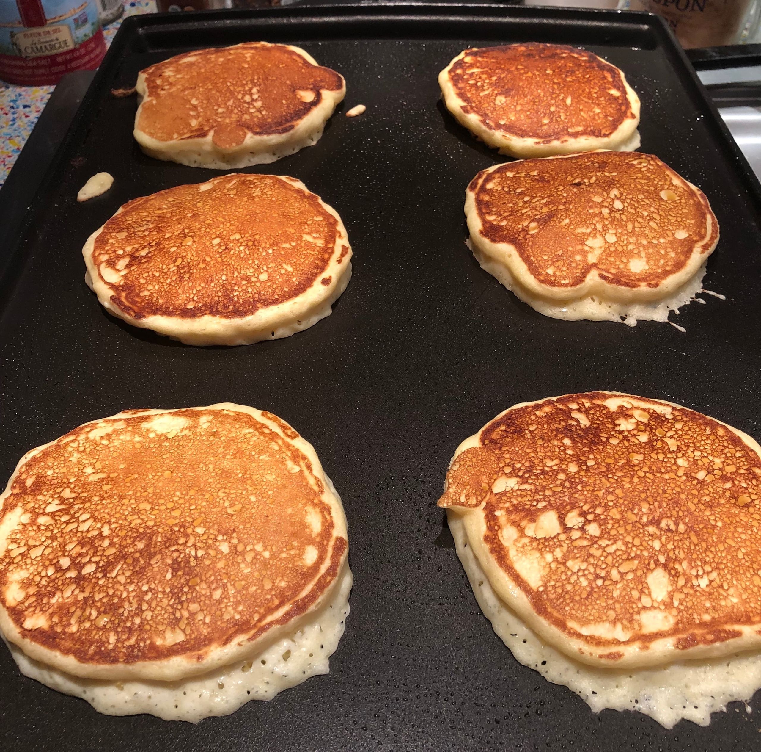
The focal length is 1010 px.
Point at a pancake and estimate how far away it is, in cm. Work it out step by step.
Location: (221, 261)
Endpoints: (87, 268), (349, 254)
Span in pixels = √((349 − 87)² + (268 − 254)²) = 262 px
Real span ≈ 11.0 cm
Distance = focal length × real span / span in pixels = 1010 × 11.0 / 262 = 42.4 cm
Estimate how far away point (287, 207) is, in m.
0.440
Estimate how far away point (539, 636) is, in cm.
34.4
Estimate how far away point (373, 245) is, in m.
0.449
